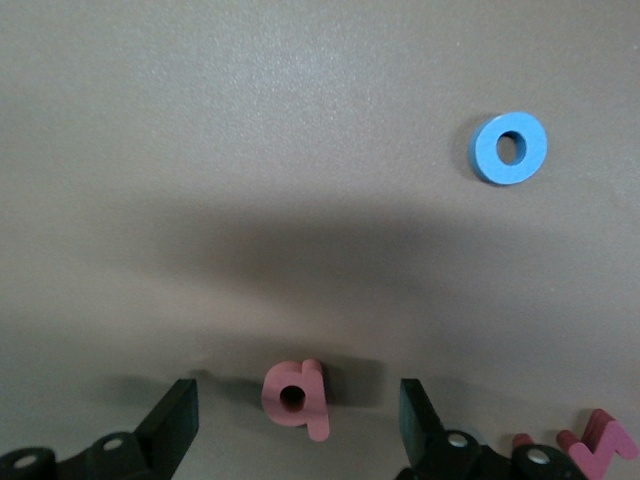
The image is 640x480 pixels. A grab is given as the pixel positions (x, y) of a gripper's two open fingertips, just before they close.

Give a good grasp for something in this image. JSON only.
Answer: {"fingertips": [[502, 214], [504, 81]]}

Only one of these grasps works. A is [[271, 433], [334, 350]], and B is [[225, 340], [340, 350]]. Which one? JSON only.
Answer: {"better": "A", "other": "slips"}

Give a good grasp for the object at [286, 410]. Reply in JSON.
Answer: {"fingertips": [[237, 404], [353, 396]]}

